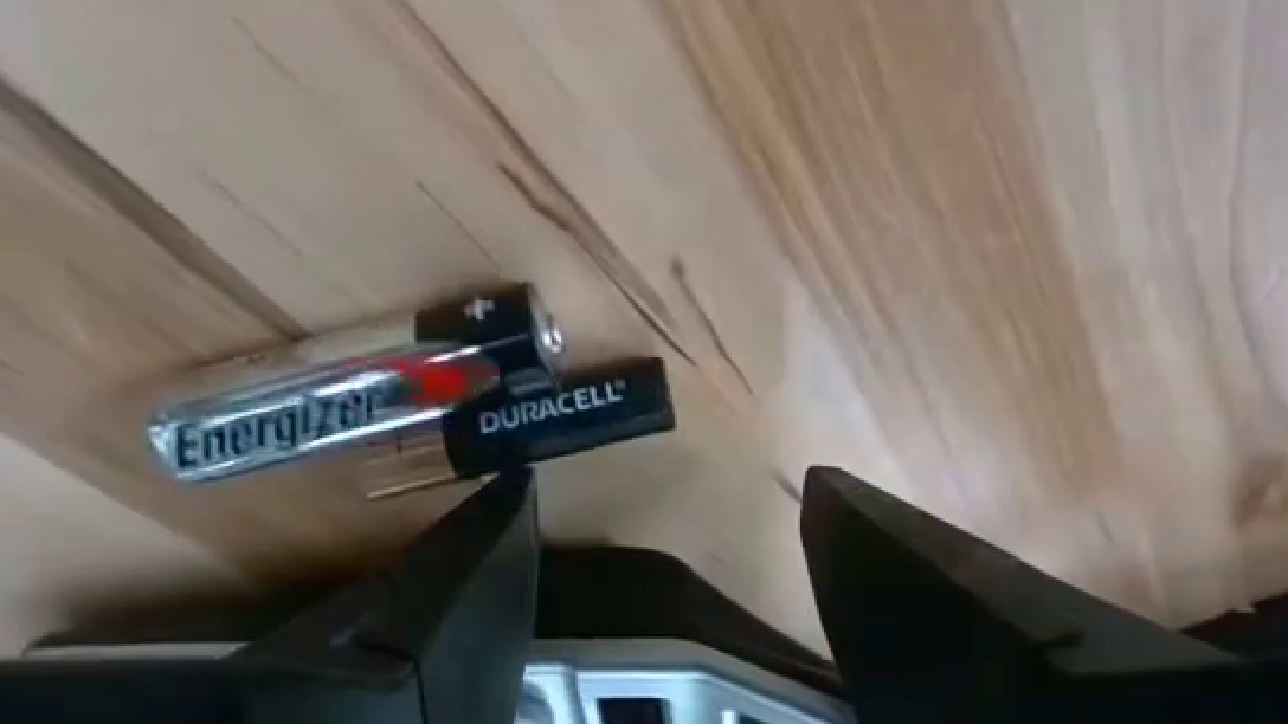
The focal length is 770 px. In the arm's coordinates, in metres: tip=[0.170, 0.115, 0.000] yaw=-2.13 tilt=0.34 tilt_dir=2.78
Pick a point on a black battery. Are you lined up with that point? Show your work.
Black battery: at (557, 405)
Going straight down, the gripper lands at: (671, 426)
Gap right in the image ≈ -0.017 m
Gap up in the image ≈ 0.013 m
Image right, in the arm's axes = (cos(yaw), sin(yaw)) = (cos(-2.13), sin(-2.13)) = (-0.531, -0.848)
Image up, in the arm's axes = (-sin(yaw), cos(yaw)) = (0.848, -0.531)
Move = gap right × image right + gap up × image up = -0.017 × (-0.531, -0.848) + 0.013 × (0.848, -0.531) = (0.020, 0.008) m
Goal = tip + move = (0.170, 0.115) + (0.020, 0.008) = (0.190, 0.123) m
Length of the move = √(0.020² + 0.008²) = 0.022 m
Lined up (within 0.02 m)? 0.022 ≥ 0.02, so no
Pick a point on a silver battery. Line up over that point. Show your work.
Silver battery: at (349, 415)
Going straight down, the gripper lands at: (671, 426)
Gap right in the image ≈ -0.044 m
Gap up in the image ≈ 0.016 m
Image right, in the arm's axes = (cos(yaw), sin(yaw)) = (cos(-2.13), sin(-2.13)) = (-0.531, -0.848)
Image up, in the arm's axes = (-sin(yaw), cos(yaw)) = (0.848, -0.531)
Move = gap right × image right + gap up × image up = -0.044 × (-0.531, -0.848) + 0.016 × (0.848, -0.531) = (0.037, 0.029) m
Goal = tip + move = (0.170, 0.115) + (0.037, 0.029) = (0.207, 0.144) m
Length of the move = √(0.037² + 0.029²) = 0.047 m
Lined up before moving (within 0.02 m)? 0.047 ≥ 0.02, so no
